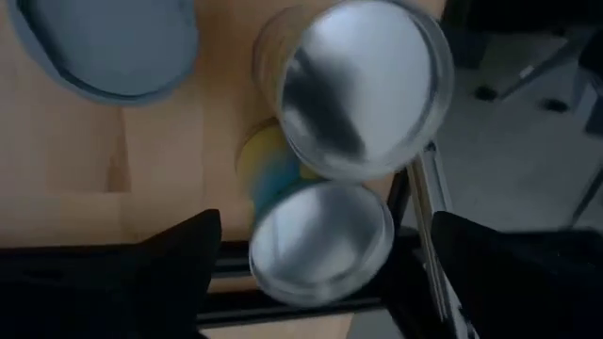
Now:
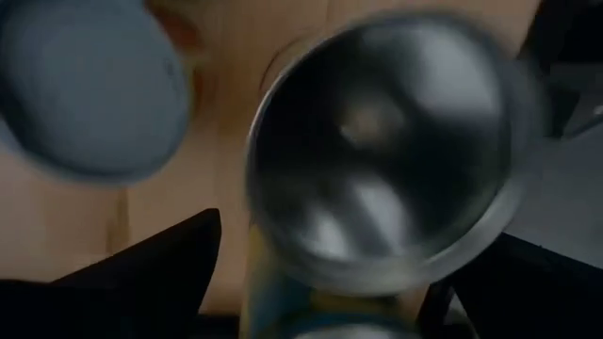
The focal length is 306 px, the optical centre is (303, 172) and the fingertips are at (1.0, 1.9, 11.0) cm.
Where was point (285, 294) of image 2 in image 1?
[281, 177]
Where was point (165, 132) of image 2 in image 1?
[178, 60]
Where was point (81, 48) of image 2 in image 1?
out of view
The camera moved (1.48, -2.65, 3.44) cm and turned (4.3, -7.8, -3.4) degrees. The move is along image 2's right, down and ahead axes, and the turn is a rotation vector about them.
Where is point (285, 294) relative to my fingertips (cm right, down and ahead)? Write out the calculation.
Match in image 1: (281, 177)
Lens distortion: small
With the camera's turn undone = (281, 177) rotated by (-4.3, 7.8, 3.4) degrees = (322, 200)
Disparity in y = 200 - 294 = -94 px
Pixels from centre = 200 - 172 = 28 px
Depth = (focal length * move down - pixels from centre * move ahead) / disparity = (306 * (-2.65) - 28 * 3.44) / (-94) = (-810.9 - 96.32) / (-94) = -907.22 / (-94) = 9.7 cm
Right of the camera = (x - centre x) * depth / focal length = (285 - 303) * 9.7 / 306 = -0.6 cm
Down from the camera = (y - centre y) * depth / focal length = (294 - 172) * 9.7 / 306 = 3.9 cm
From the fingertips = (right, down, depth) - fingertips = (-0.6, 3.9, 9.7) - (1.0, 1.9, 11.0) = (-1.6, 2.0, -1.3) cm
Between the fingers? maybe
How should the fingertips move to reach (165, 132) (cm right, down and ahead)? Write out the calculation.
Match in image 1: (178, 60)
Lens distortion: small
With the camera's turn undone = (178, 60) rotated by (-4.3, 7.8, 3.4) degrees = (232, 84)
Disparity in x = 232 - 165 = 67 px
Pixels from centre = 232 - 303 = -71 px
Depth = (focal length * move right - pixels from centre * move ahead) / disparity = (306 * 1.48 - (-71) * 3.44) / 67 = (452.88 - (-244.24)) / 67 = 697.12 / 67 = 10.4 cm
Right of the camera = (x - centre x) * depth / focal length = (165 - 303) * 10.4 / 306 = -4.7 cm
Down from the camera = (y - centre y) * depth / focal length = (132 - 172) * 10.4 / 306 = -1.4 cm
From the fingertips = (right, down, depth) - fingertips = (-4.7, -1.4, 10.4) - (1.0, 1.9, 11.0) = (-5.7, -3.3, -0.6) cm
Between the fingers? no
